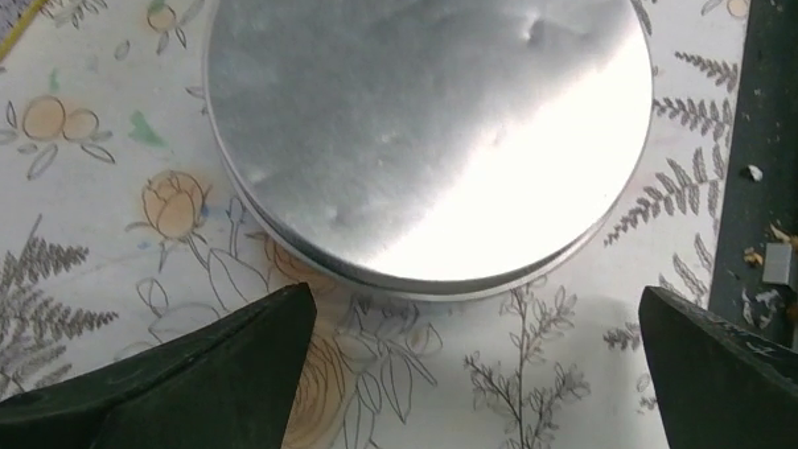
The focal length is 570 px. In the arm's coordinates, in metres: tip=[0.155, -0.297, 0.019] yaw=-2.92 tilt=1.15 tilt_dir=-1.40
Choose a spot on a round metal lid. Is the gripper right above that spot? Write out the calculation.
Round metal lid: pixel (427, 71)
Spot straight below the gripper: (470, 300)
Gap right in the picture ≈ -0.013 m
Gap up in the picture ≈ 0.033 m
Picture right, in the arm's axes = (cos(yaw), sin(yaw)) = (cos(-2.92), sin(-2.92)) = (-0.976, -0.220)
Picture up, in the arm's axes = (-sin(yaw), cos(yaw)) = (0.220, -0.976)
Move = gap right × picture right + gap up × picture up = -0.013 × (-0.976, -0.220) + 0.033 × (0.220, -0.976) = (0.020, -0.029) m
Goal = tip + move = (0.155, -0.297) + (0.020, -0.029) = (0.175, -0.326) m
Length of the move = √(0.020² + (-0.029)²) = 0.035 m
Lined up (within 0.02 m)? 0.035 ≥ 0.02, so no
